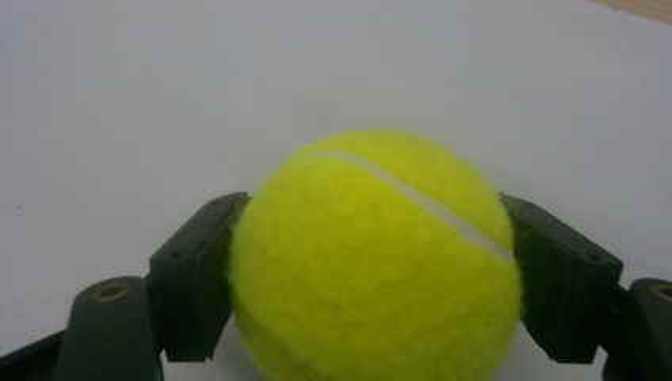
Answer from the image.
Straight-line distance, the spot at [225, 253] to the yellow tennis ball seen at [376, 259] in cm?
3.6 cm.
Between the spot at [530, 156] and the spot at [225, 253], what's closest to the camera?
The spot at [225, 253].
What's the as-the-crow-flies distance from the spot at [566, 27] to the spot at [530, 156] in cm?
11.6 cm.
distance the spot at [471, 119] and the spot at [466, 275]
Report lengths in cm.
12.4 cm.
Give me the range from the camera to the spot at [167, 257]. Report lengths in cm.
6.4 cm.
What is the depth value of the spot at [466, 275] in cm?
6.3 cm.
